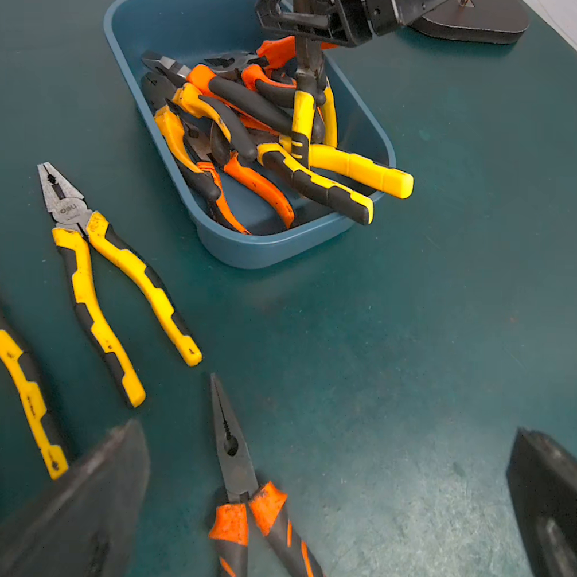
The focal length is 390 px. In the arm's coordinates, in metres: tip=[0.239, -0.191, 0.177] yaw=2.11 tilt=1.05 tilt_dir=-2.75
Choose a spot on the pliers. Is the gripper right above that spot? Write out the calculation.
Pliers: pixel (264, 500)
Going straight down, the gripper lands at: (259, 477)
Gap right in the picture ≈ 0.003 m
Gap up in the picture ≈ -0.011 m
Picture right, in the arm's axes = (cos(yaw), sin(yaw)) = (cos(2.11), sin(2.11)) = (-0.513, 0.858)
Picture up, in the arm's axes = (-sin(yaw), cos(yaw)) = (-0.858, -0.513)
Move = gap right · picture right + gap up · picture up = 0.003 · (-0.513, 0.858) + (-0.011) · (-0.858, -0.513) = (0.008, 0.008) m
Target = tip + move = (0.239, -0.191) + (0.008, 0.008) = (0.247, -0.183) m
Length of the move = √(0.008² + 0.008²) = 0.011 m
Lined up (within 0.02 m)? 0.011 < 0.02, so yes
